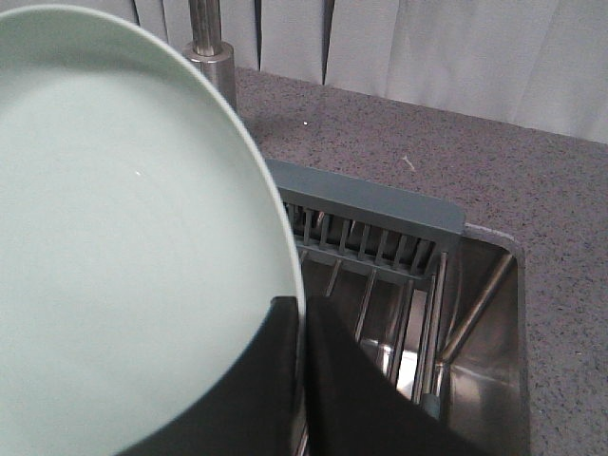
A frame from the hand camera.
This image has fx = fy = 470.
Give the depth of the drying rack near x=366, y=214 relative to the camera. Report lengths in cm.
41.2 centimeters
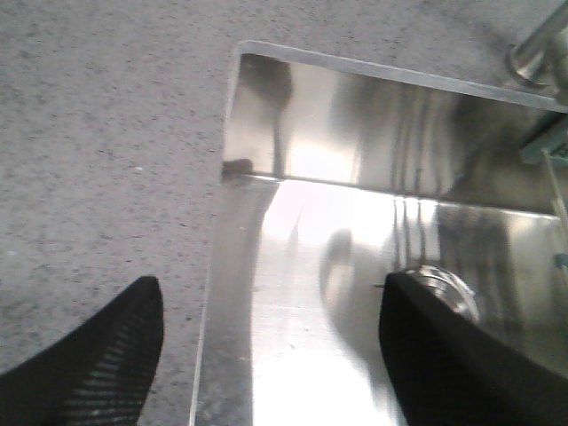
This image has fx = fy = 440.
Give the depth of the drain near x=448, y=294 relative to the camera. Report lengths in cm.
54.9 centimeters
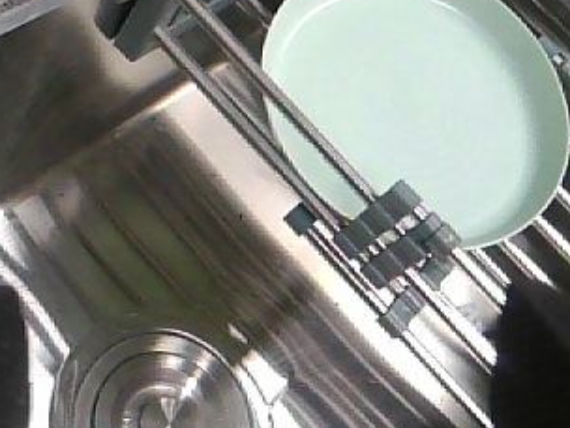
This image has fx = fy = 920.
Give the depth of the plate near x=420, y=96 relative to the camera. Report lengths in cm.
55.0 centimeters
